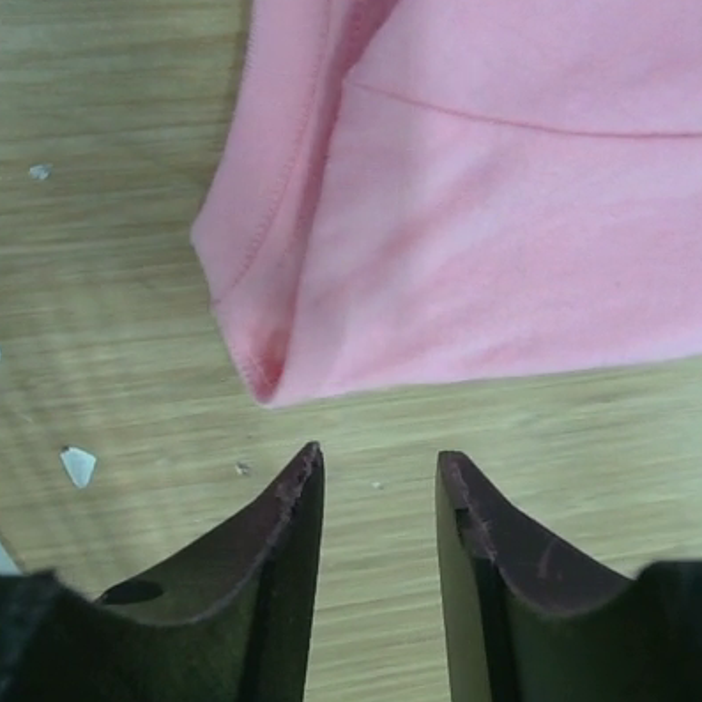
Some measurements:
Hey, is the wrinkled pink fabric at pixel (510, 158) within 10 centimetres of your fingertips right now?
Yes
